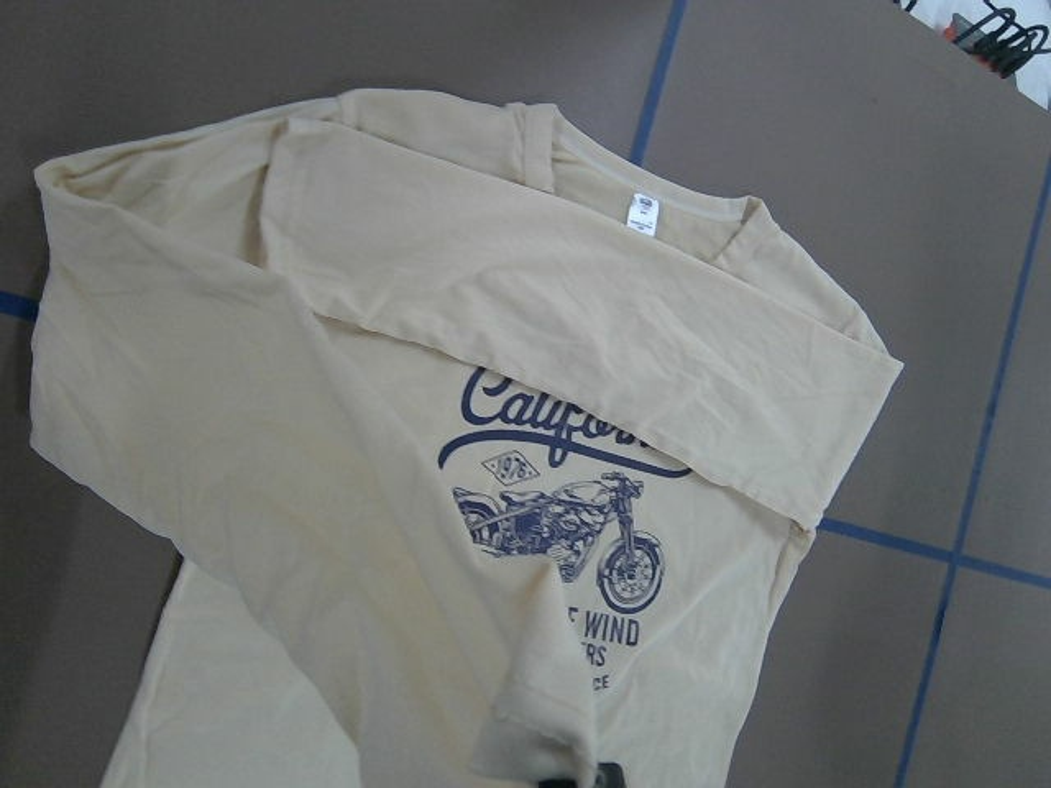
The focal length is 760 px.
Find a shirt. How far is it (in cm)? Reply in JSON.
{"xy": [330, 494], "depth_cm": 27.3}
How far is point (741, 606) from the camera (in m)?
0.547
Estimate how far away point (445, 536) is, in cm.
23.5
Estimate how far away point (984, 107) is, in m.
0.632
